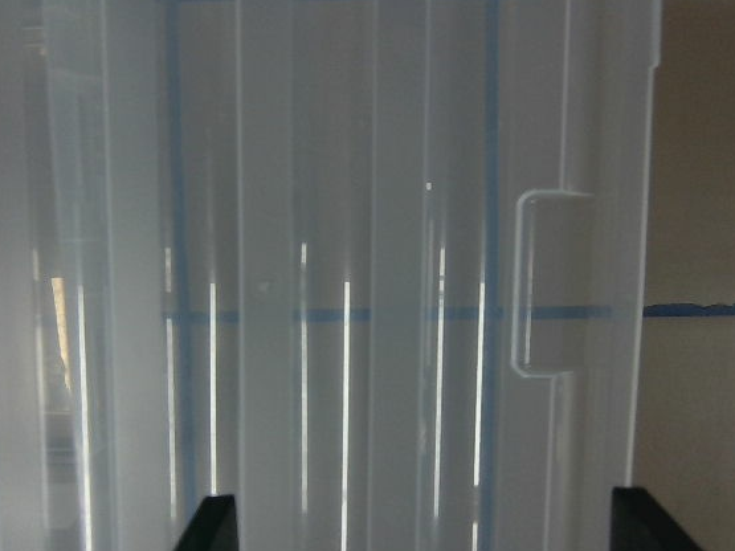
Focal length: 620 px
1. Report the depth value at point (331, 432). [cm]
48.4 centimeters.
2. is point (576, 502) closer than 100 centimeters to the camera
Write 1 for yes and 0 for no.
1
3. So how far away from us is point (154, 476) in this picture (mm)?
489 millimeters.
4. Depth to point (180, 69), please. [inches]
17.9 inches.
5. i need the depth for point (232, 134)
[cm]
45.9 centimeters.
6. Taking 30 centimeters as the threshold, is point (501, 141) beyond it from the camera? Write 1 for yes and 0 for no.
1
